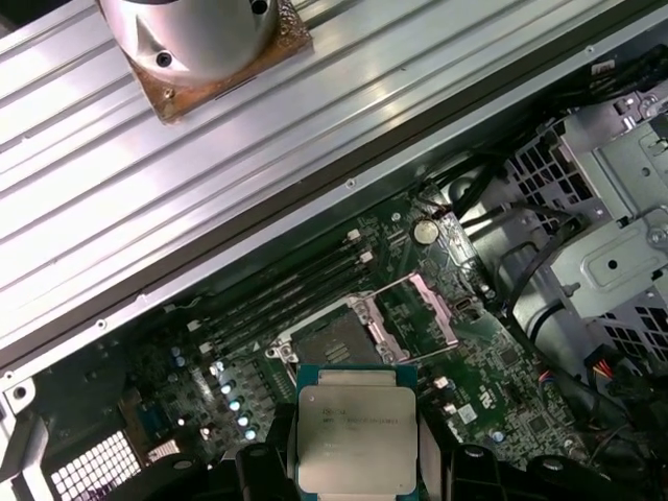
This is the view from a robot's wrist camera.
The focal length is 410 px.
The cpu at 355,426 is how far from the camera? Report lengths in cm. Estimated at 14.4 centimeters.
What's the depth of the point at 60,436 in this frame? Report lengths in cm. It's roughly 22.4 centimeters from the lens.
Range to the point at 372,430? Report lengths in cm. Its depth is about 14.3 centimeters.
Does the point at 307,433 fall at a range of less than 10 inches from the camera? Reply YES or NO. YES
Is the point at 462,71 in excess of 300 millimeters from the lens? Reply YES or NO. YES
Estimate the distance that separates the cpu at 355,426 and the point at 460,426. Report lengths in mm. Roughly 228 millimeters.
